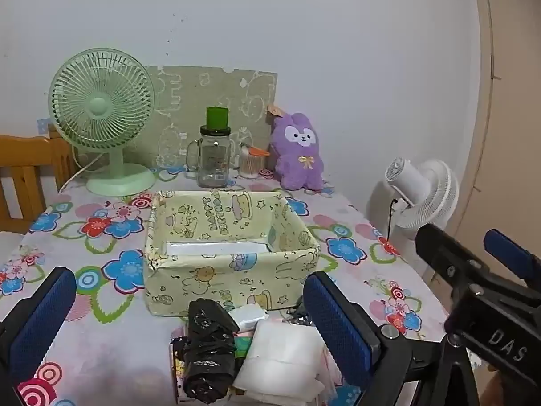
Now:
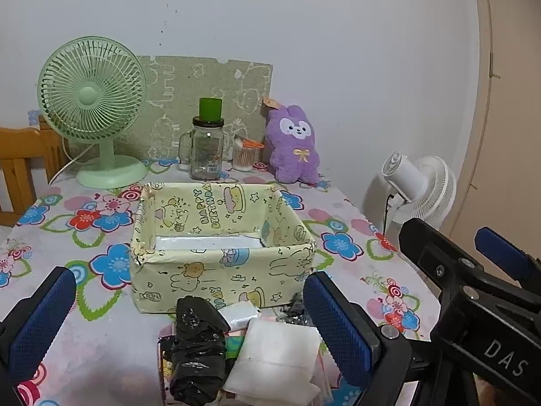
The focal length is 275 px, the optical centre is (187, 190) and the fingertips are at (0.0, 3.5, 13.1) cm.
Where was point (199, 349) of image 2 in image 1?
[210, 348]
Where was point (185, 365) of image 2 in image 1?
[198, 363]
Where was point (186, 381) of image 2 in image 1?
[198, 378]
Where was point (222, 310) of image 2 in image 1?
[232, 312]
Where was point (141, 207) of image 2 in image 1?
[153, 215]
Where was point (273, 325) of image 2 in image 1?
[280, 326]
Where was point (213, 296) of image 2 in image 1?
[223, 298]
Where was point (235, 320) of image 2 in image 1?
[244, 321]
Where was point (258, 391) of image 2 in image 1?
[266, 388]
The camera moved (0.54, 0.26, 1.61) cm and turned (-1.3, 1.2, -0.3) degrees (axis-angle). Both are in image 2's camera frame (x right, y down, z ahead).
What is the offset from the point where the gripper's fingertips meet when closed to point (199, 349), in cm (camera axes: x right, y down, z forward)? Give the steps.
Same point in image 1: (210, 348)
Lens distortion: too large to triangulate
Depth: about 20.6 cm
Right of the camera: about 1.0 cm
Down from the camera: about 13.5 cm
From the fingertips = (right, down, depth) - fingertips = (1.0, 13.5, 20.6) - (0.0, 3.5, 13.1) = (1.0, 10.0, 7.5) cm
Would the fingertips close on that exact spot? no
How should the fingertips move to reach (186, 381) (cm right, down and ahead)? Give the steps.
Same point in image 1: (198, 378)
Lens distortion: large, but it mostly cancels out here
Corrected for the turn = (198, 378) rotated by (1.3, -1.2, 0.3) degrees = (191, 369)
Parallax in y = 369 - 381 = -12 px
Pixels from centre = 369 - 190 = 179 px
Depth = (focal length * move down - pixels from centre * move ahead) / parallax = (275 * 0.26 - 179 * 1.61) / (-12) = (71.5 - 288.19) / (-12) = -216.69 / (-12) = 18.1 cm
Right of the camera: about -0.1 cm
Down from the camera: about 15.2 cm
From the fingertips = (right, down, depth) - fingertips = (-0.1, 15.2, 18.1) - (0.0, 3.5, 13.1) = (-0.1, 11.7, 5.0) cm
Would the fingertips close on that exact spot? no
